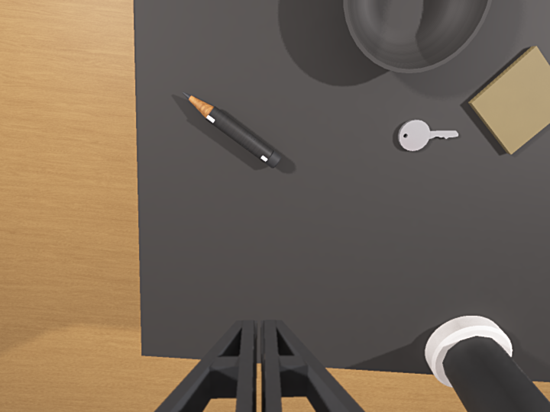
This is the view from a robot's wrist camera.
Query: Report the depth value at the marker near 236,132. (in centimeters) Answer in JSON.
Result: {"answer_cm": 31.0}
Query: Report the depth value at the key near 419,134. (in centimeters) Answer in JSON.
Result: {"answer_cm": 32.6}
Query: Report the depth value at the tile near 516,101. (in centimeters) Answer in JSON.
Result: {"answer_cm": 31.6}
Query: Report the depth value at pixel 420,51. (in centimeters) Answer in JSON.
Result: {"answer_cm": 29.3}
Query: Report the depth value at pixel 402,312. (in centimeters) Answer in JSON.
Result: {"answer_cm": 39.9}
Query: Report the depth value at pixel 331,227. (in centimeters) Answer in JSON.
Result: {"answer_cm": 36.0}
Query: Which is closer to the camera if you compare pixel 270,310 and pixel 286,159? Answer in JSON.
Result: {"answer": "pixel 286,159"}
